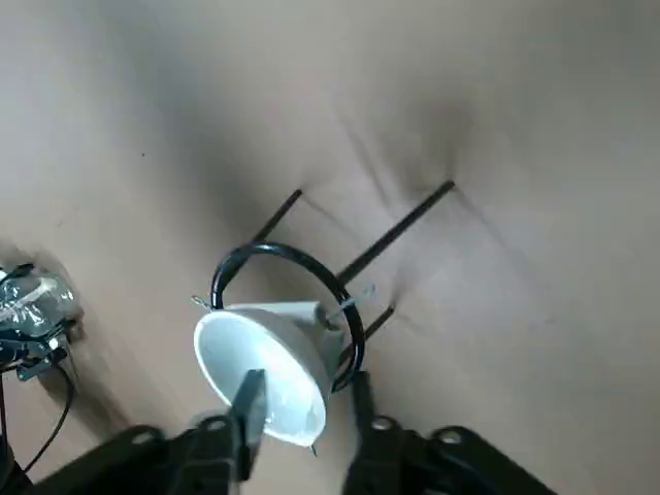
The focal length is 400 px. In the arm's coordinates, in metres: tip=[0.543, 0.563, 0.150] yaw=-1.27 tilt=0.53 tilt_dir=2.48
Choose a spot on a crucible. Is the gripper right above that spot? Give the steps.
Crucible: at (291, 384)
Spot straight below the gripper: (322, 372)
Error right in the picture ≈ -0.011 m
Error up in the picture ≈ -0.006 m
Picture right, in the arm's axes = (cos(yaw), sin(yaw)) = (cos(-1.27), sin(-1.27)) = (0.296, -0.955)
Picture up, in the arm's axes = (-sin(yaw), cos(yaw)) = (0.955, 0.296)
Move = error right * picture right + error up * picture up = -0.011 * (0.296, -0.955) + (-0.006) * (0.955, 0.296) = (-0.009, 0.009) m
Goal = tip + move = (0.543, 0.563) + (-0.009, 0.009) = (0.534, 0.572) m
Distance to move = sqrt((-0.009)^2 + 0.009^2) = 0.013 m
Lined up (within 0.02 m)? 0.013 < 0.02, so yes
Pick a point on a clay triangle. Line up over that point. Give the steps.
Clay triangle: at (347, 304)
Spot straight below the gripper: (322, 372)
Error right in the picture ≈ 0.005 m
Error up in the picture ≈ 0.025 m
Picture right, in the arm's axes = (cos(yaw), sin(yaw)) = (cos(-1.27), sin(-1.27)) = (0.296, -0.955)
Picture up, in the arm's axes = (-sin(yaw), cos(yaw)) = (0.955, 0.296)
Move = error right * picture right + error up * picture up = 0.005 * (0.296, -0.955) + 0.025 * (0.955, 0.296) = (0.025, 0.003) m
Goal = tip + move = (0.543, 0.563) + (0.025, 0.003) = (0.568, 0.566) m
Distance to move = sqrt(0.025^2 + 0.003^2) = 0.025 m
Lined up already (within 0.02 m)? 0.025 >= 0.02, so no
